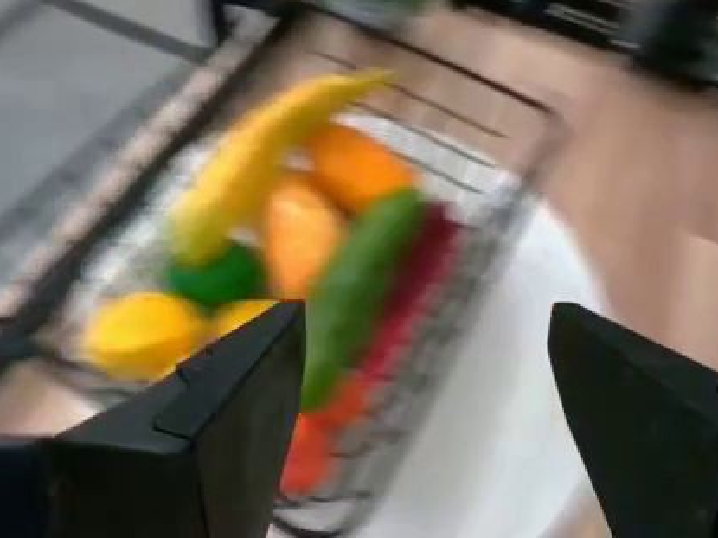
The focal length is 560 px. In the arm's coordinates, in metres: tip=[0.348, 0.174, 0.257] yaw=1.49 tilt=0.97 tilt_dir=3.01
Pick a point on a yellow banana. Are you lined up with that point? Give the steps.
Yellow banana: at (220, 201)
Where the gripper would land, going straight down: (373, 528)
Gap right in the image ≈ -0.103 m
Gap up in the image ≈ 0.174 m
Image right, in the arm's axes = (cos(yaw), sin(yaw)) = (cos(1.49), sin(1.49)) = (0.081, 0.997)
Image up, in the arm's axes = (-sin(yaw), cos(yaw)) = (-0.997, 0.081)
Move = gap right · image right + gap up · image up = -0.103 · (0.081, 0.997) + 0.174 · (-0.997, 0.081) = (-0.182, -0.089) m
Goal = tip + move = (0.348, 0.174) + (-0.182, -0.089) = (0.166, 0.085) m
Distance to move = √((-0.182)² + (-0.089)²) = 0.203 m
Lined up (within 0.02 m)? 0.203 ≥ 0.02, so no
